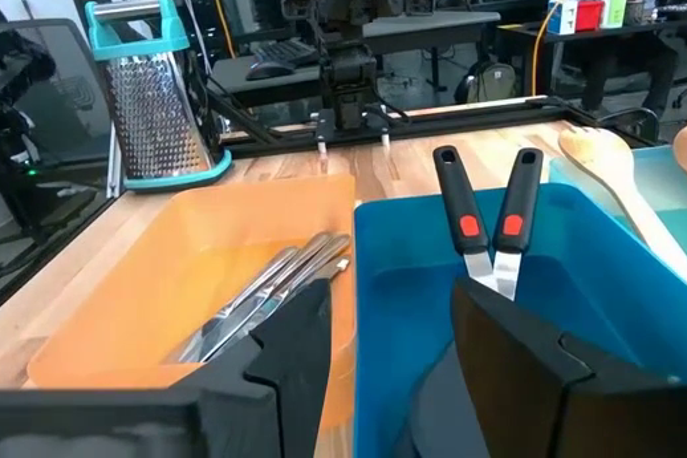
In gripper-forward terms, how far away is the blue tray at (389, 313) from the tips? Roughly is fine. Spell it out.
Two hundred one millimetres
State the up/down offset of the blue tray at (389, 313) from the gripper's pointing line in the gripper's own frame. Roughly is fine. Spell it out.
Down: one hundred thirty-four millimetres
